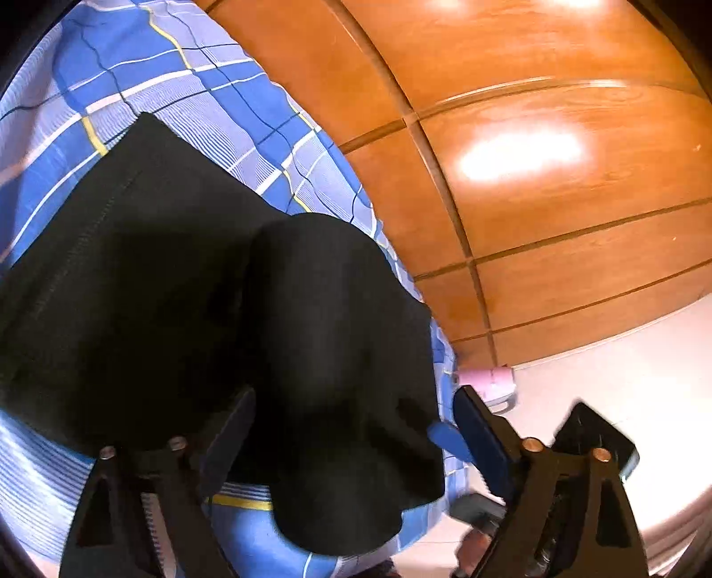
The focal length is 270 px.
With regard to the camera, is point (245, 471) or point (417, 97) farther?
point (417, 97)

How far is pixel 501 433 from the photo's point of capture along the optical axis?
7.9 cm

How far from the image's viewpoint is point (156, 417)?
12.0cm

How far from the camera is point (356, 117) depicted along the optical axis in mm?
387

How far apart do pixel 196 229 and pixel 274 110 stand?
0.266m

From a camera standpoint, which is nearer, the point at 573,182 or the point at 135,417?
the point at 135,417

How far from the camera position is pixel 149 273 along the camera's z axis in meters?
0.136

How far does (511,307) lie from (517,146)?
1.657 ft

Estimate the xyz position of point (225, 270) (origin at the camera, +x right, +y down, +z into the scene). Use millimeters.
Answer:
(-95, -28, 186)

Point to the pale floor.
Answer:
(623, 378)

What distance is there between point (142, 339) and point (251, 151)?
0.770 ft

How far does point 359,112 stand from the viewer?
0.379 m

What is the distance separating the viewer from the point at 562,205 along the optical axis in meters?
0.442

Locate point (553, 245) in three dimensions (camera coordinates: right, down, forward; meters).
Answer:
(0.489, -0.154, 0.533)

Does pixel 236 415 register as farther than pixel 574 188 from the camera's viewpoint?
No

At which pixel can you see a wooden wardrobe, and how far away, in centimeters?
[533, 155], 37.6 centimeters

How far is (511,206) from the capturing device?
0.478 m

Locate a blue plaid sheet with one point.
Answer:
[200,89]

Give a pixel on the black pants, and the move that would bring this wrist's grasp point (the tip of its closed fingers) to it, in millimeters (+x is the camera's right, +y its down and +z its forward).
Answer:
(187, 284), offset (-112, -51, 28)

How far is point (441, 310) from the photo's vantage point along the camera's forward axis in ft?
2.570

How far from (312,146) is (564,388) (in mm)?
1322
